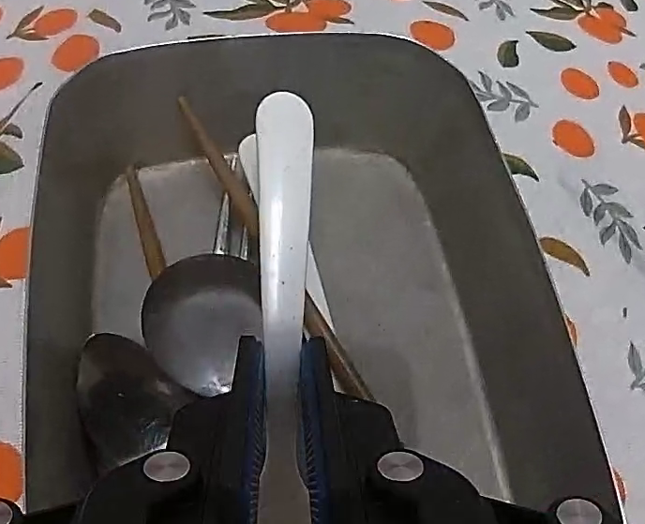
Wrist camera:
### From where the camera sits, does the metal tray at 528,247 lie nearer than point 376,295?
yes

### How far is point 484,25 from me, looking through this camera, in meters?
~0.263 meters

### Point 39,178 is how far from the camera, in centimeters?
~13.0 centimeters

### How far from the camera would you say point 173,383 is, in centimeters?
~14.6 centimeters

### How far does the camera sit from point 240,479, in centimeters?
~8.2 centimeters

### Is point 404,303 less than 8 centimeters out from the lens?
no

